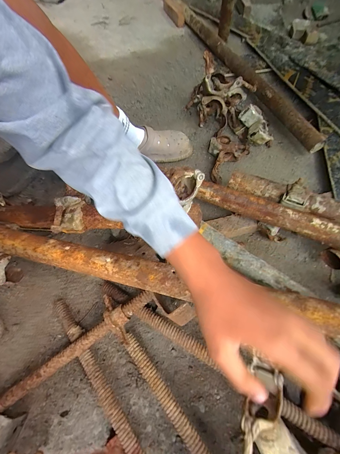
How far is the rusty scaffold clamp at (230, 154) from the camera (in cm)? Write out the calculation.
Edges: (220, 135), (220, 183)
Physical span ≈ 14.9 cm
Span in pixels = 183 - 135 = 48 px
Focal length ≈ 210 px
Distance from the camera = focal length * physical span / span in pixels = 210 * 14.9 / 48 = 65.2 cm
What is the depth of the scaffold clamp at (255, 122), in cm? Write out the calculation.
Edges: (250, 104), (268, 146)
Physical span ≈ 14.6 cm
Span in pixels = sqrt((268 - 250)^2 + (146 - 104)^2) = 46 px
Distance from the camera = focal length * physical span / span in pixels = 210 * 14.6 / 46 = 66.7 cm
